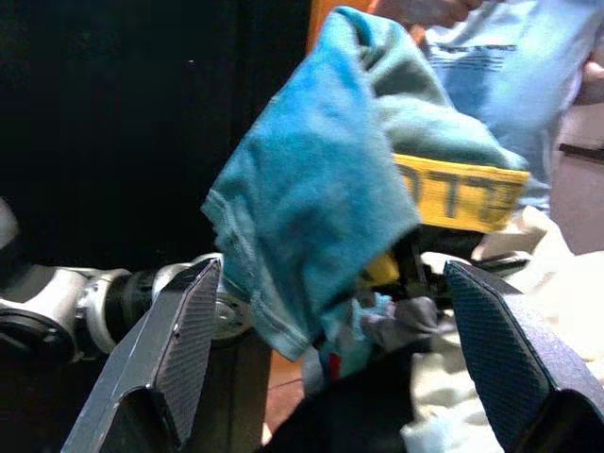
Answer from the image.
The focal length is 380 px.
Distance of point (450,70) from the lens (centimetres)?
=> 75 centimetres
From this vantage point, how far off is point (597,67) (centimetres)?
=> 74 centimetres
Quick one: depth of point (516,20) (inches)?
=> 27 inches
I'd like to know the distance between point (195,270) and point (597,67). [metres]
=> 0.93 metres
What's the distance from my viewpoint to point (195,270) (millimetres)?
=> 104 millimetres
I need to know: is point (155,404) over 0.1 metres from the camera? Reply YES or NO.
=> NO
